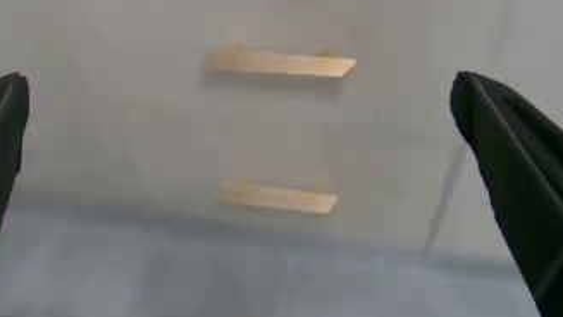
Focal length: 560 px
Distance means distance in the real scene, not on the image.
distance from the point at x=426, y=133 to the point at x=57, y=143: 19.8 inches
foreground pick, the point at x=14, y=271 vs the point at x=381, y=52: the point at x=381, y=52
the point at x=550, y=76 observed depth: 23.3 inches
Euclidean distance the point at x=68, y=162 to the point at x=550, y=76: 25.0 inches
